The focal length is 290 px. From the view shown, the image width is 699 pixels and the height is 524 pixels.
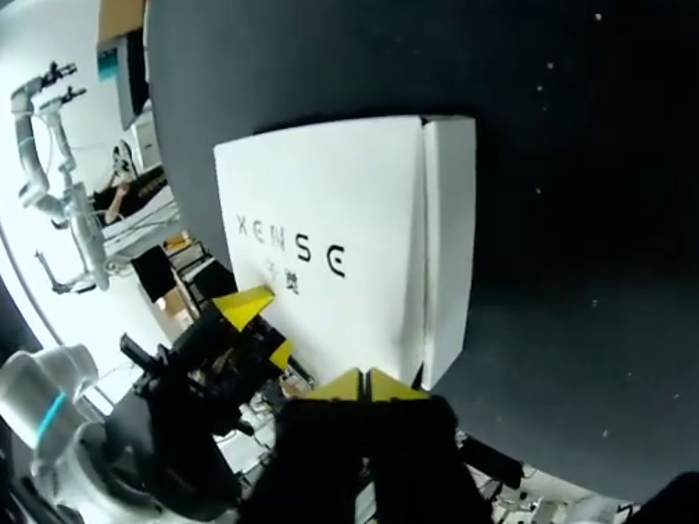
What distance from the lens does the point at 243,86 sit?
21.4 cm

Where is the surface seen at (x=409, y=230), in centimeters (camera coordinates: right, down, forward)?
(2.2, -1.1, 10.4)

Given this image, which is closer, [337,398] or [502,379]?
[337,398]

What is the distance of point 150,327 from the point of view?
293.6 cm

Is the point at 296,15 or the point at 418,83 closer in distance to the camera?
the point at 418,83

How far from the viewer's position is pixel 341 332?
0.519 feet

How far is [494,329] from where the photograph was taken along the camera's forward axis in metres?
0.149

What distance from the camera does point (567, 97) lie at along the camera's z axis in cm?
7.3

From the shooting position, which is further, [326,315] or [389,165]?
[326,315]

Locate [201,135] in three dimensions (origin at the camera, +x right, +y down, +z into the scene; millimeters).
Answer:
(-200, -168, 327)

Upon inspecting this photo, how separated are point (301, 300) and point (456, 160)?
12.2 centimetres

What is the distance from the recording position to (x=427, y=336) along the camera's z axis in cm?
13.3

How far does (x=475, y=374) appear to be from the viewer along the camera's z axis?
177mm

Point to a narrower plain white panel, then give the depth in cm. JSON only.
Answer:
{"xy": [450, 243], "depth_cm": 11.5}

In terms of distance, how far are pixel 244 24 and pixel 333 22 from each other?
0.371 feet

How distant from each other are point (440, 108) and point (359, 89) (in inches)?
1.97

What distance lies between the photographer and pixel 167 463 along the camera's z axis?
0.363ft

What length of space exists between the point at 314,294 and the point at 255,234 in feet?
0.218
